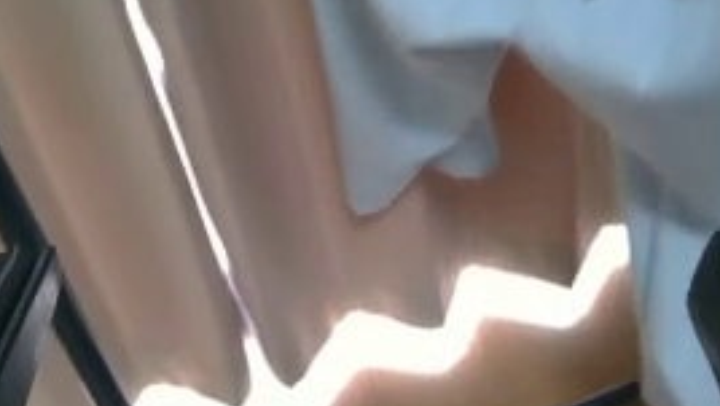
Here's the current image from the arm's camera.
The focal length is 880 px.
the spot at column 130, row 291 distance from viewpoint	79.2 centimeters
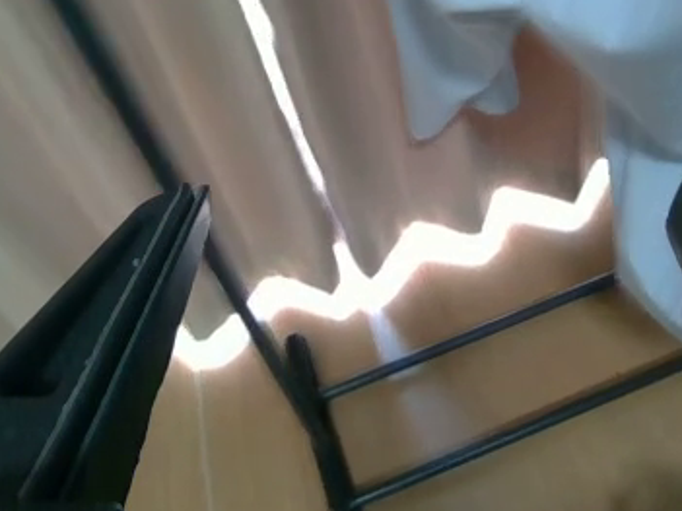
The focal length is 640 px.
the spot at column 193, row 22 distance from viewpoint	61.1 centimeters
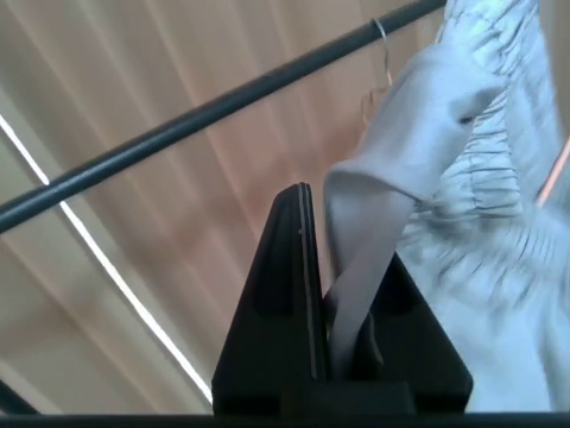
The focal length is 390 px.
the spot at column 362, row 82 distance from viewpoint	69.2 centimeters
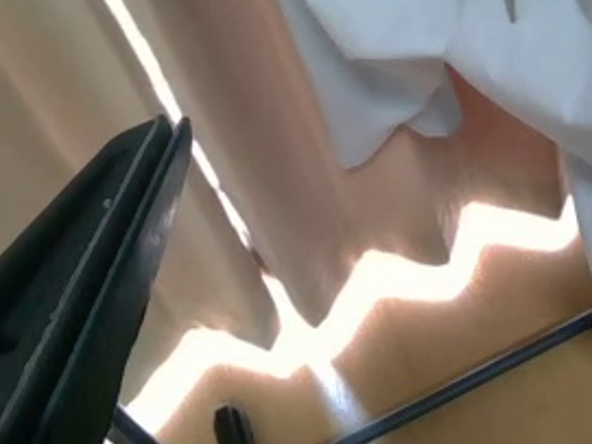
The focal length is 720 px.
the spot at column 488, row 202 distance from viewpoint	91.9 centimeters
